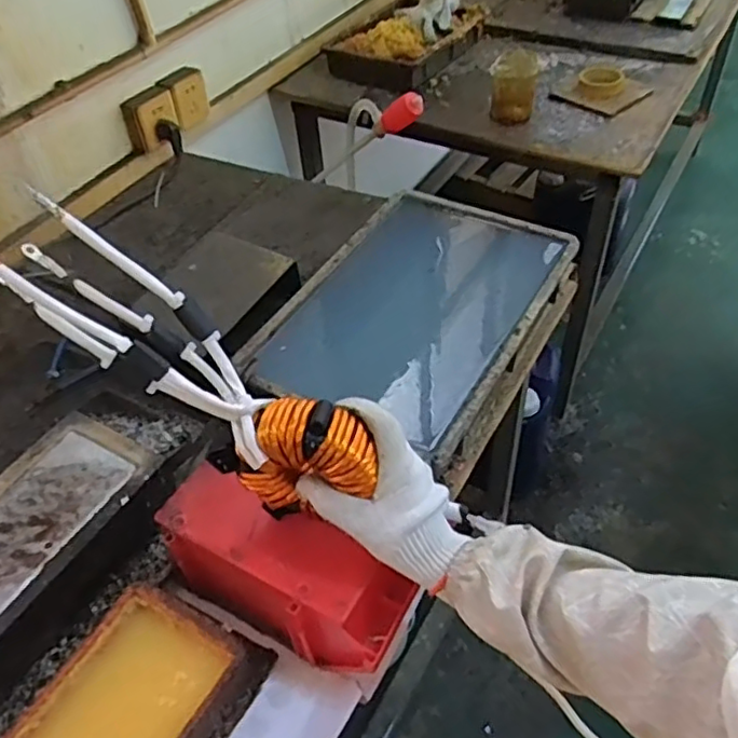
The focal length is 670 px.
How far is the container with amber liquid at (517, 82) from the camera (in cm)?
133.2
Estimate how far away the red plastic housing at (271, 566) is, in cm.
60.8
